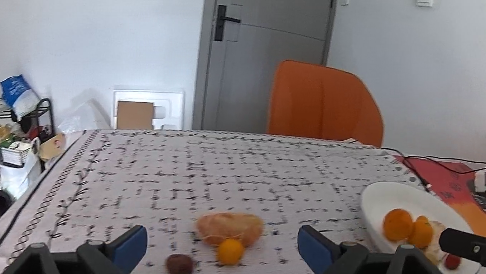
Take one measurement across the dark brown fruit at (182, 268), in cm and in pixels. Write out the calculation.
Physical span ≈ 2.4 cm
Edge pixels: (165, 268), (193, 268)
Span in pixels = 193 - 165 = 28 px
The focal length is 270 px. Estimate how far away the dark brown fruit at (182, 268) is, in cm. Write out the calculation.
Depth = focal length * physical span / span in pixels = 270 * 2.4 / 28 = 23.1 cm
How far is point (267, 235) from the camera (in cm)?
28.7
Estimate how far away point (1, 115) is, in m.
1.344
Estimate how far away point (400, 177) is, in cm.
46.1
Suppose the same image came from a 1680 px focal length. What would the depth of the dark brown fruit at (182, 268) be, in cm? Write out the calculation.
Depth = focal length * physical span / span in pixels = 1680 * 2.4 / 28 = 144.0 cm
